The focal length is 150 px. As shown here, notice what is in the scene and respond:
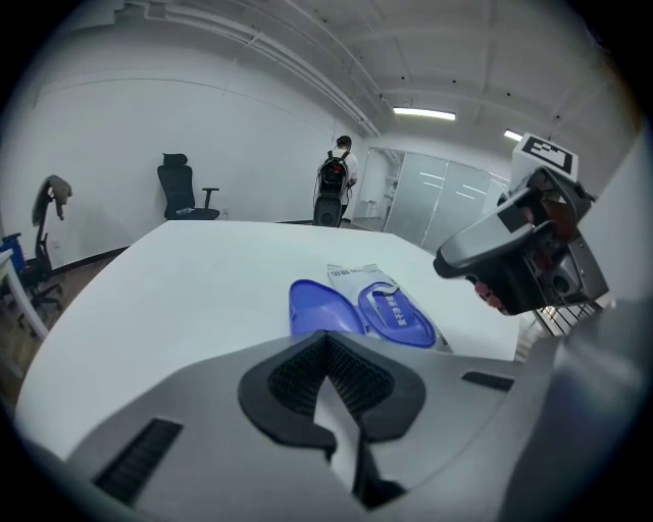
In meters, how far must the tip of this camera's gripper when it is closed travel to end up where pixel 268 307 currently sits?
0.10

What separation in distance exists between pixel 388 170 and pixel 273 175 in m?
3.04

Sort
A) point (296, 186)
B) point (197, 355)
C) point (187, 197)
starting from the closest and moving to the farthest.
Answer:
point (197, 355), point (187, 197), point (296, 186)

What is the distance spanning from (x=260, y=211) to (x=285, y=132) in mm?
1452

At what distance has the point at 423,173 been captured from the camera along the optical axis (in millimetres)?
3128

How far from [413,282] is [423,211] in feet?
13.25

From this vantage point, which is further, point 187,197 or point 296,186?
point 296,186

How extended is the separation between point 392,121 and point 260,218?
13.851 feet

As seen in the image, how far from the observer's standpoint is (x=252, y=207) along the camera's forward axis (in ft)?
7.78

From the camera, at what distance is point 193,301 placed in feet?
0.47

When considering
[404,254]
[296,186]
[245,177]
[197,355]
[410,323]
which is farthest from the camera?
[296,186]

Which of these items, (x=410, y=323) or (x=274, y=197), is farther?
(x=274, y=197)

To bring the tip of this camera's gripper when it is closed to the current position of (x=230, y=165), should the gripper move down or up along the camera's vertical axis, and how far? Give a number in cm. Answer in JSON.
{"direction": "up", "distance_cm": 136.3}

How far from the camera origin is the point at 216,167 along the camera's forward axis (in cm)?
165.3

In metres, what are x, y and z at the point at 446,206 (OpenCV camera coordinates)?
(2.930, -1.249, 3.038)

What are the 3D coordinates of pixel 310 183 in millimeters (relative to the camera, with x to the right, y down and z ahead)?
(-305, -1628, 3119)

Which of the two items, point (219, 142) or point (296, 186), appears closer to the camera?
point (219, 142)

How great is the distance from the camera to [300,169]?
2753 mm

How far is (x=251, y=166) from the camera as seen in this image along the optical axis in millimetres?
2025

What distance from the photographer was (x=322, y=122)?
8.415ft

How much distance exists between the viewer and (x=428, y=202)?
3271mm

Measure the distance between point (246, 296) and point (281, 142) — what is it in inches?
114.05

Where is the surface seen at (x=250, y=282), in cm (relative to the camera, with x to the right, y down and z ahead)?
(-10.4, 3.5, 20.2)

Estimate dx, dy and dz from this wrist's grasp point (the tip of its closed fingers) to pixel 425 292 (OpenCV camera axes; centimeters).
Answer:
(19.7, 1.6, 16.5)

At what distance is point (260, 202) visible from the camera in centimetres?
244.7

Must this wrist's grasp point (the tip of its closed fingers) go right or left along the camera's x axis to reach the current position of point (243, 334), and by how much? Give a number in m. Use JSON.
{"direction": "left", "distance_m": 0.086}

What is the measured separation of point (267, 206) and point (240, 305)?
2.79 metres
